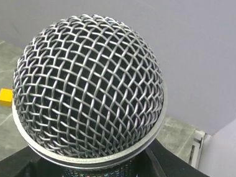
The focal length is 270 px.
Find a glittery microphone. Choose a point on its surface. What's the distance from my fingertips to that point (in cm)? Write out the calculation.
Where the fingertips would meet: at (99, 132), depth ≈ 14.9 cm
Glittery microphone: at (88, 87), depth ≈ 7.1 cm
Forward = object depth − fingertip depth = 7.1 − 14.9 = -7.8 cm
Right of the fingertips ≈ 0.0 cm
Down from the fingertips ≈ -2.1 cm
Straight-line distance = √(forward² + right² + down²) = √((-7.8)² + 0.0² + (-2.1)²) = 8.1 cm
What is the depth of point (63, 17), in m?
0.499
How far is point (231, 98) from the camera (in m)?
0.503
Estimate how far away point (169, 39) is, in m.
0.451
